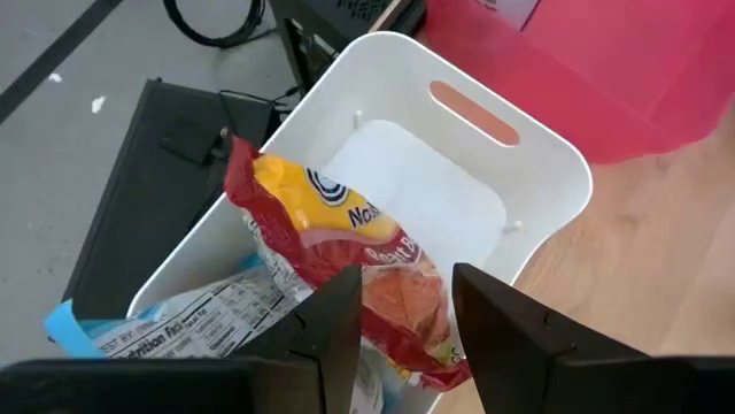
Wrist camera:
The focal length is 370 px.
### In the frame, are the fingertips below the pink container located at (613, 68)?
Yes.

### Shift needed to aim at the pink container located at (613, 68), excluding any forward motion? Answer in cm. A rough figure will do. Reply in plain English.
Relative to where the gripper currently aims, the pink container lies 17 centimeters right and 6 centimeters up.

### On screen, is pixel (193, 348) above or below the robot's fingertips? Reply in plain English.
Pixel (193, 348) appears below the robot's fingertips in the image.

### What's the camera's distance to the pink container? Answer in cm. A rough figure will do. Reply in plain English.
The pink container is at a depth of 28 centimeters.

